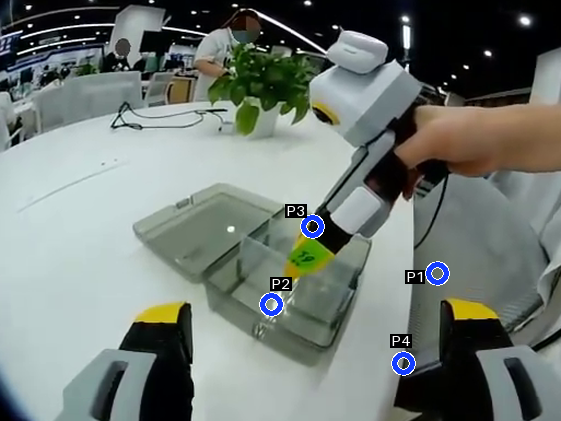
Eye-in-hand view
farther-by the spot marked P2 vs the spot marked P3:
57mm
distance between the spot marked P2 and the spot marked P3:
106mm
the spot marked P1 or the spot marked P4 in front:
the spot marked P4
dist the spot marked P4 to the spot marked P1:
157mm
